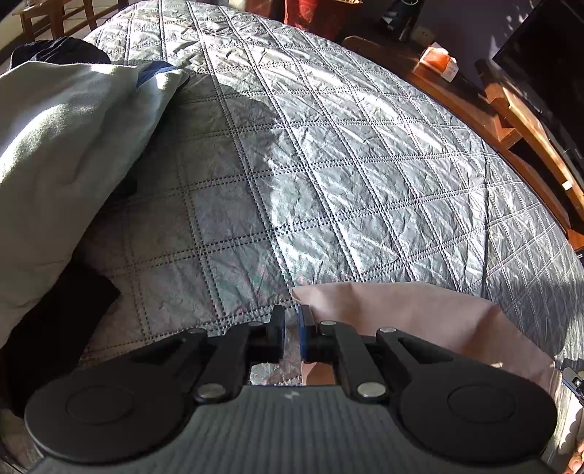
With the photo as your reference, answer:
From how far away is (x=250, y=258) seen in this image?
0.180 m

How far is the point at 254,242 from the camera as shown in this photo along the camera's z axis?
0.186 metres

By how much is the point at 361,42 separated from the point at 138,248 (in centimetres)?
85.4

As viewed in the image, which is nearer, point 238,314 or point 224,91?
point 238,314

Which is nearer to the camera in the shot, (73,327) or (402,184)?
(73,327)

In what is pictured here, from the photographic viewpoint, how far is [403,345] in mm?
82

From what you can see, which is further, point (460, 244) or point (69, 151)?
point (460, 244)

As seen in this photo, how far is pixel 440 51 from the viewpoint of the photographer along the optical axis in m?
0.617

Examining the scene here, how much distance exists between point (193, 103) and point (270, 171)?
10.5 cm

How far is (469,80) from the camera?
760 millimetres

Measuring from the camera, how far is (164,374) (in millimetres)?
63

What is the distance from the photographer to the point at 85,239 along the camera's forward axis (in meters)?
0.152

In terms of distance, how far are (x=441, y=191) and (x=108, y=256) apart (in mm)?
310

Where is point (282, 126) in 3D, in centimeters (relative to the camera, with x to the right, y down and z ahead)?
(-0.7, -11.0, 22.9)

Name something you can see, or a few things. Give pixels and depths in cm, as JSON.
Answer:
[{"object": "pink garment", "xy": [419, 313], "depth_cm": 17.6}, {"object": "grey quilted bedspread", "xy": [328, 164], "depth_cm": 22.6}]

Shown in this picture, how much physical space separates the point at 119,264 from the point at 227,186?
0.097 meters

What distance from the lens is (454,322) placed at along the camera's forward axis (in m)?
0.177

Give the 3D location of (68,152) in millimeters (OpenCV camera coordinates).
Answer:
(-142, -61, 122)
